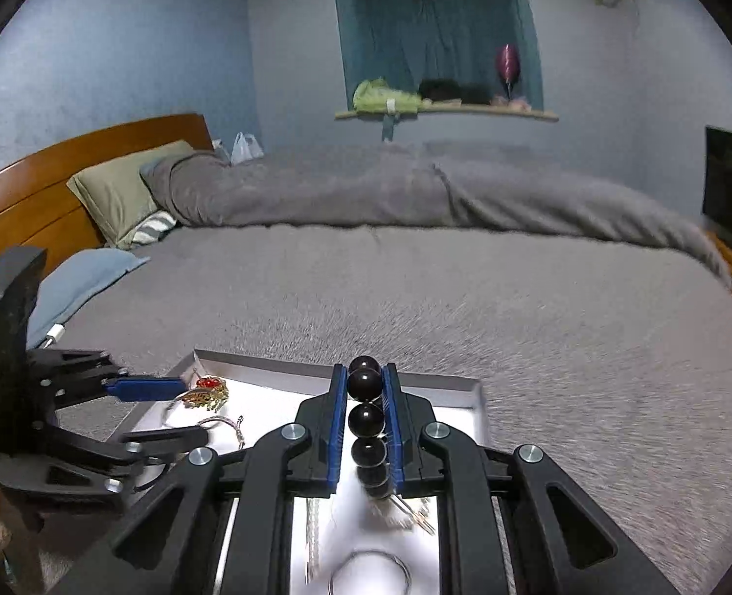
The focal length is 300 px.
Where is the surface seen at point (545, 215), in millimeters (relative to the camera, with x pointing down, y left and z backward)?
(-171, -372, -527)

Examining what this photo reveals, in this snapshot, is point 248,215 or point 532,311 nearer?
point 532,311

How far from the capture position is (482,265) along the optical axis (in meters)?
0.45

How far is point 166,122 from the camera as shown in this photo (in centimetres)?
116.5

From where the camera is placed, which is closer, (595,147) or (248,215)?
(248,215)

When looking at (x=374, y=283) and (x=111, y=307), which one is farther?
(x=111, y=307)

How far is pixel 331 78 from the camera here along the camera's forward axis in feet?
5.90

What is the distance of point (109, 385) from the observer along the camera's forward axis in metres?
0.14

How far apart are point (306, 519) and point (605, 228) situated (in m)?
0.69

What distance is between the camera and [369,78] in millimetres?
1980

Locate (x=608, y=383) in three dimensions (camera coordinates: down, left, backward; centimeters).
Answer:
(8.1, -23.4, -21.0)

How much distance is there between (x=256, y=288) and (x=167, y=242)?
0.60 metres

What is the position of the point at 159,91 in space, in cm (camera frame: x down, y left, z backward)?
(-119.6, 118.2, -111.2)

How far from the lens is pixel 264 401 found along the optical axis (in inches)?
10.36

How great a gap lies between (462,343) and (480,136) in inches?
79.92

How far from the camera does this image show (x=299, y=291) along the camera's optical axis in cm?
44.5

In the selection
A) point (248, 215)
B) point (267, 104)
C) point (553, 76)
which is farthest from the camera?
point (267, 104)

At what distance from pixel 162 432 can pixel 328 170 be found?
890 millimetres

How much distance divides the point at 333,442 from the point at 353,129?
2.30 meters

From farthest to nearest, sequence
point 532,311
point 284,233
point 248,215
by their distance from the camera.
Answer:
point 248,215 > point 284,233 > point 532,311

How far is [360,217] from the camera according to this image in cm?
66.6

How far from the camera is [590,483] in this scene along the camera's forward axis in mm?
138

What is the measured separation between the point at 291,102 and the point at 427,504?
2.52 metres
